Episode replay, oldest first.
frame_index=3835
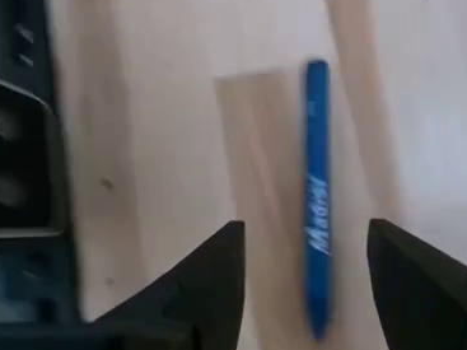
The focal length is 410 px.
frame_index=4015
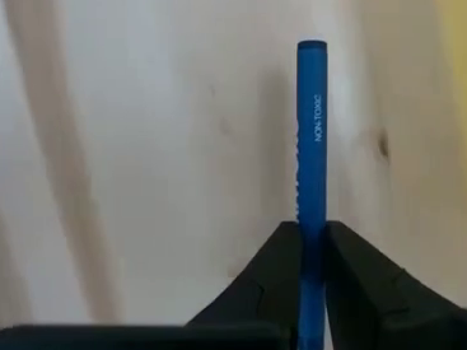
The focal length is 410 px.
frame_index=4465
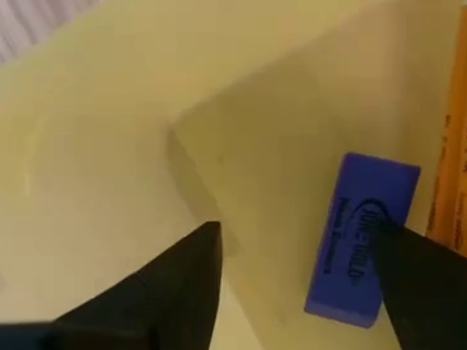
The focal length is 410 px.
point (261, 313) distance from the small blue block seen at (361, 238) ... 0.041 m
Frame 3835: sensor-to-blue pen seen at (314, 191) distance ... 0.121 m
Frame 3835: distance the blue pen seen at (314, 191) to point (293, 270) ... 0.025 m
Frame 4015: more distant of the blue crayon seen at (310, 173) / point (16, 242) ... Point (16, 242)
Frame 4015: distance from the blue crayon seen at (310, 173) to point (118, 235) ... 0.059 m
